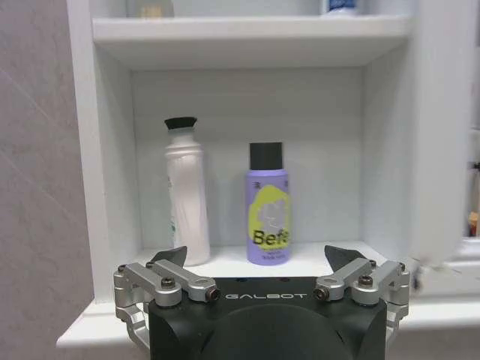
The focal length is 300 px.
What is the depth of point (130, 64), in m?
0.303
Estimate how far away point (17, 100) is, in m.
0.340
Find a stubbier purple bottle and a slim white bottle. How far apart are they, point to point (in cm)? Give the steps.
Stubbier purple bottle: at (268, 204), depth ≈ 28.6 cm
Slim white bottle: at (187, 201), depth ≈ 28.9 cm
Offset in the image plane ≈ 7.8 cm
Depth offset = 28.9 - 28.6 = 0.3 cm
Total distance = √(offset in the image plane² + depth offset²) = √(7.8² + 0.3²) = 7.8 cm
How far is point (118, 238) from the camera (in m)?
0.277
